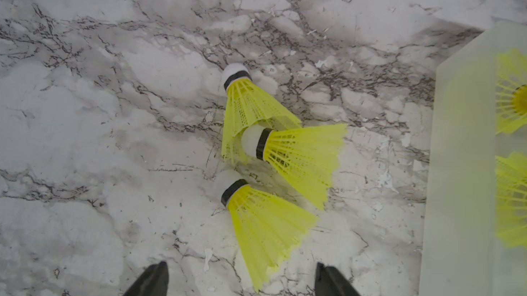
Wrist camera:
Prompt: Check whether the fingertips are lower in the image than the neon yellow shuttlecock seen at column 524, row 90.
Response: yes

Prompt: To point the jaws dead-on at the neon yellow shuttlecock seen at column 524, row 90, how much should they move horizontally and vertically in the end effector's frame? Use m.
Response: 0.213 to the right; 0.037 up

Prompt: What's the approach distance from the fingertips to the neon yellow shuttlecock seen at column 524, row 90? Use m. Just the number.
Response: 0.113

